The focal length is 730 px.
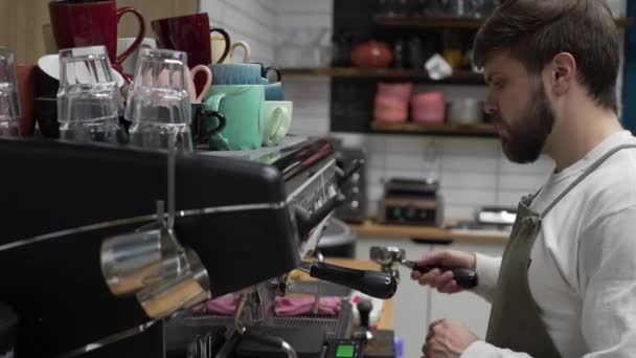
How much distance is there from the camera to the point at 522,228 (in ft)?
4.54

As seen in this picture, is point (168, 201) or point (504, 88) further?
point (504, 88)

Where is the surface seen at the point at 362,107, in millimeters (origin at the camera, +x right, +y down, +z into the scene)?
(245, -395, 4047)

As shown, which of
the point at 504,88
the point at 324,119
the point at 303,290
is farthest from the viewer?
the point at 324,119

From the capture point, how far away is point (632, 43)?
3.84 metres

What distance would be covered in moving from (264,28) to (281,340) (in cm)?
268

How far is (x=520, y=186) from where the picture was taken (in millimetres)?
3982

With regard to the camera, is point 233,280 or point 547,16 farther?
point 547,16

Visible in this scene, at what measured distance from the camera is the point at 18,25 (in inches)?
53.3

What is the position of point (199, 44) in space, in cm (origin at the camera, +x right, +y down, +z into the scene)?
(-21, -23, 128)

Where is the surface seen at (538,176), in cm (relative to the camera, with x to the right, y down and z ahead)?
(119, -1, 396)

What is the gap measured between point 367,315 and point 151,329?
2.86 ft

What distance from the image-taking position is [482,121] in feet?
12.5

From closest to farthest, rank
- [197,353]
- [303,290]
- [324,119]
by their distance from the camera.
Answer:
[197,353] < [303,290] < [324,119]

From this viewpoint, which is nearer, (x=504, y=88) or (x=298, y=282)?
(x=504, y=88)

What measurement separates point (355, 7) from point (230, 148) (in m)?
3.03

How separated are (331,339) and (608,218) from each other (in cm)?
54

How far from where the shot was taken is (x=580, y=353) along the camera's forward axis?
49.3 inches

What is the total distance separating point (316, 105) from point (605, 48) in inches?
111

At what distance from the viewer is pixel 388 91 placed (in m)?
3.86

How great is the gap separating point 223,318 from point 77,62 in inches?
25.8

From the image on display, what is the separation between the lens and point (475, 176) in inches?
158

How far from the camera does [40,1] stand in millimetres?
1370
